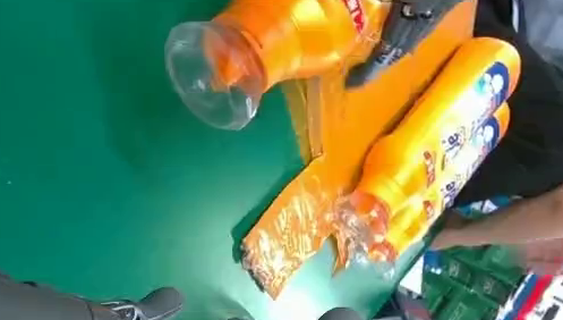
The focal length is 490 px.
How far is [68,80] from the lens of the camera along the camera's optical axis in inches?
10.28

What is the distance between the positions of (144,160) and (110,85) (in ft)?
0.195

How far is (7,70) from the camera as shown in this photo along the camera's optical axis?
0.770 feet

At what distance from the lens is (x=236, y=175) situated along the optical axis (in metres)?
0.405

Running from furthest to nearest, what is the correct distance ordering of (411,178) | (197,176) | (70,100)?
(411,178), (197,176), (70,100)

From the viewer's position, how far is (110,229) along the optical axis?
0.320 m

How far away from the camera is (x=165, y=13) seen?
0.296m

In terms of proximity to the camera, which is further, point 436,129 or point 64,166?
point 436,129

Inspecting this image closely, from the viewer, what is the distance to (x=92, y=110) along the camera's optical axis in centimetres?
27.9

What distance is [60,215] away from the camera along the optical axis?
0.285 meters

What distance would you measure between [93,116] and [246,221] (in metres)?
0.194

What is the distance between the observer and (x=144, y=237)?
34.7 centimetres

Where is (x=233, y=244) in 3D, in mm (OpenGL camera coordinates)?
(-43, -76, -436)

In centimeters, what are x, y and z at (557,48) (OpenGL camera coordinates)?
(41.5, 16.6, -78.6)

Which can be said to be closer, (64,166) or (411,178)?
(64,166)

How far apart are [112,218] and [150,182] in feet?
0.116

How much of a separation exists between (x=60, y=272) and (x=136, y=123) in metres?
0.108

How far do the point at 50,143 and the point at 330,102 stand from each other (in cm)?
26.5

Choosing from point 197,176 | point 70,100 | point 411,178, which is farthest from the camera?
point 411,178

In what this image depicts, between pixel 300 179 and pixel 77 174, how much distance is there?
0.774 ft

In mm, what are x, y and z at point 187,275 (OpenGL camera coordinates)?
(-79, -97, -400)

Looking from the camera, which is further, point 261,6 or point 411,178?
point 411,178

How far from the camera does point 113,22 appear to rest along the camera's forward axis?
27.1cm
